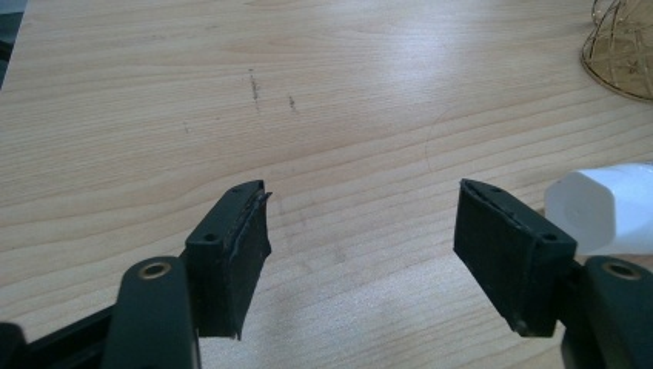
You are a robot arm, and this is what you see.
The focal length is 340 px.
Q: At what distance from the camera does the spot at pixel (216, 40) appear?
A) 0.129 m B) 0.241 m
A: B)
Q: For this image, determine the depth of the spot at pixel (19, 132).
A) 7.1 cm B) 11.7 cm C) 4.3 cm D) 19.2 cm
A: D)
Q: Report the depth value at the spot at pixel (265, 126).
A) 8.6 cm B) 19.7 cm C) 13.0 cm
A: B)
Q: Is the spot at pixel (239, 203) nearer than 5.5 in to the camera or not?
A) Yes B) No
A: A)
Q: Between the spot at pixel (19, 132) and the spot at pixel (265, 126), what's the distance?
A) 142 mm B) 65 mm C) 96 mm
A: A)
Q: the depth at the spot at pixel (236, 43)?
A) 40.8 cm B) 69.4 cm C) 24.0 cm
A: C)
